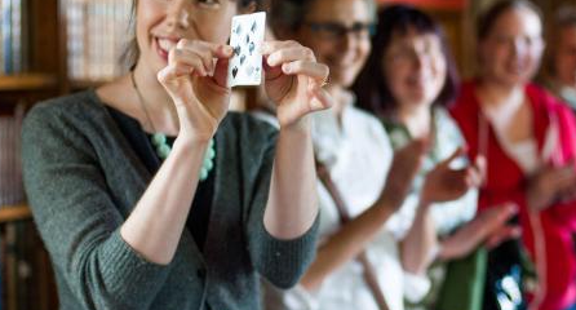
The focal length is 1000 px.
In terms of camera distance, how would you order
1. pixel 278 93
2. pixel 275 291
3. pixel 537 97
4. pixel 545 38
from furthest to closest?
pixel 545 38, pixel 537 97, pixel 275 291, pixel 278 93

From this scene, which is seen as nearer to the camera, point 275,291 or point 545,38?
point 275,291

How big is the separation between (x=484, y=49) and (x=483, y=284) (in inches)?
31.6

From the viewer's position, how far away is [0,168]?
2.62 meters

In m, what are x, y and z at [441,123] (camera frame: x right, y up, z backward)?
(0.42, 0.09, -2.72)

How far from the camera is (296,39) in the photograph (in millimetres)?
2234

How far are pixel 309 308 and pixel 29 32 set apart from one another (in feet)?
3.97

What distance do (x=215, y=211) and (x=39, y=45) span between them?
52.9 inches

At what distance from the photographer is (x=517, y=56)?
3037mm

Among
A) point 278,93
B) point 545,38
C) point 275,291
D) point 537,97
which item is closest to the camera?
point 278,93

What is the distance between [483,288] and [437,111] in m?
0.50

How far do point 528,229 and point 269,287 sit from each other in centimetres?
114

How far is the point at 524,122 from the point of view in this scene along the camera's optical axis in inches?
120

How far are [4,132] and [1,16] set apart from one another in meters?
0.30

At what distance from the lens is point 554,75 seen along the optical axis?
3.86 metres

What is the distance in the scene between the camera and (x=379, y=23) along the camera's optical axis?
2.61m

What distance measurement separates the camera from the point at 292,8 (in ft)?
7.33

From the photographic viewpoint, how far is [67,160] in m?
1.51

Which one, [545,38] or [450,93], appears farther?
[545,38]

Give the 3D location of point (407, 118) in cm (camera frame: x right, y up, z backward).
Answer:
(32, 10, -264)

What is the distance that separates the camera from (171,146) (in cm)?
163

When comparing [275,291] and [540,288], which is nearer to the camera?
[275,291]

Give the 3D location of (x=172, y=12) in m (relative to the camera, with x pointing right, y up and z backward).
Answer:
(-0.18, 0.22, -1.56)
